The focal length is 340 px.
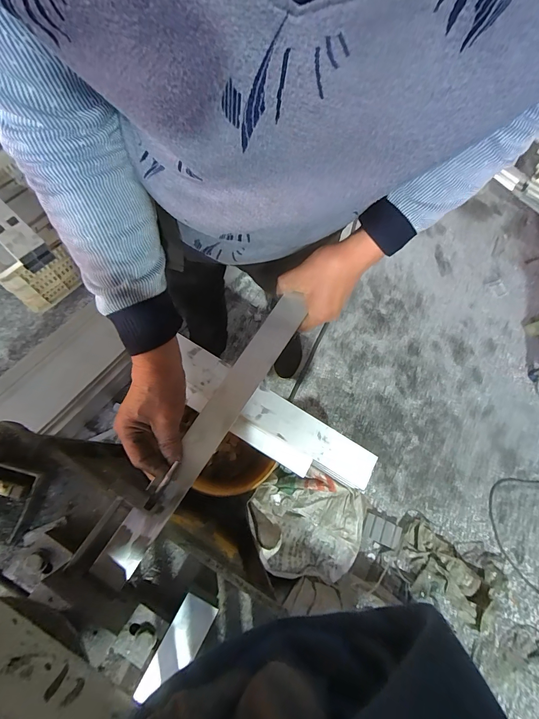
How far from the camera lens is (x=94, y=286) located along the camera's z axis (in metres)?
0.354

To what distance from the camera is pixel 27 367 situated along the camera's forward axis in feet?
3.089

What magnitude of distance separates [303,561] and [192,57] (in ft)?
3.284

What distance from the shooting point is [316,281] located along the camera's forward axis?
16.80 inches

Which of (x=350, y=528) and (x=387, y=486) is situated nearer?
(x=350, y=528)

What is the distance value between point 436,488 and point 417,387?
0.363 meters

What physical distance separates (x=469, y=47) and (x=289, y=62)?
9.4 centimetres

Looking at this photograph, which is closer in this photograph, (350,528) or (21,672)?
(21,672)

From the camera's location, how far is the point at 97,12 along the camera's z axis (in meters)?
0.157

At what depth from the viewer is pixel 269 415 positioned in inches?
30.67

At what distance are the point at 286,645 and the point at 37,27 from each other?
353mm

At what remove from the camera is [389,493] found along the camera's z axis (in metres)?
1.186

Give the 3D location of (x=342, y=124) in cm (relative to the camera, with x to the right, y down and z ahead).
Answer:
(4.4, -14.1, 20.6)

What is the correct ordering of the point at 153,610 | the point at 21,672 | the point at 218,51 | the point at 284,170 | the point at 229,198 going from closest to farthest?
the point at 21,672 → the point at 218,51 → the point at 284,170 → the point at 229,198 → the point at 153,610

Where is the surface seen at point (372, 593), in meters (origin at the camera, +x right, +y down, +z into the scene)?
(0.299, 0.674, 0.993)

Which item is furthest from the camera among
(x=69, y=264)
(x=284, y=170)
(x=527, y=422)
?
(x=527, y=422)

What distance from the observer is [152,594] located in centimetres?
41.2

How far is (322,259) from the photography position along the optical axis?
42.0cm

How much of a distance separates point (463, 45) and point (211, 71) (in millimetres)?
131

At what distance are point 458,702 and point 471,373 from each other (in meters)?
1.384

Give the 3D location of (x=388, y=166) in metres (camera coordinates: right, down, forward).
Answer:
(0.081, -0.131, 0.234)

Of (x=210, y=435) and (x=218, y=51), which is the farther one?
(x=210, y=435)

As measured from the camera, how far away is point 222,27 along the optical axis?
0.160 metres
